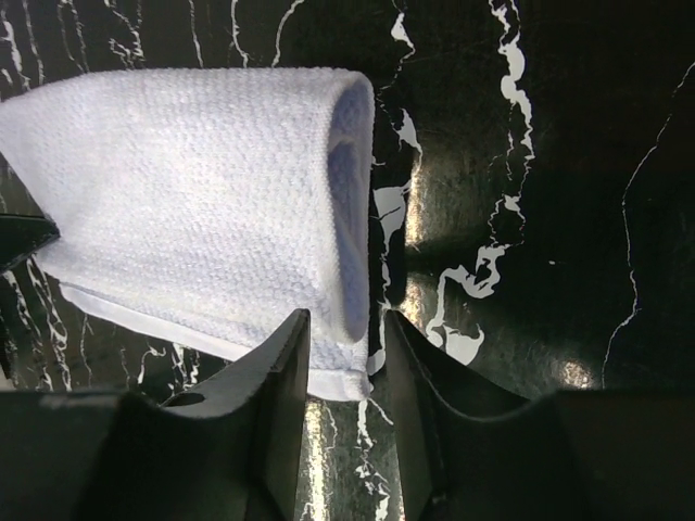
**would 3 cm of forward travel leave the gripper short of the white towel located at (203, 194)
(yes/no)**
yes

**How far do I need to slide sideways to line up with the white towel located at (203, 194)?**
6 cm to the left

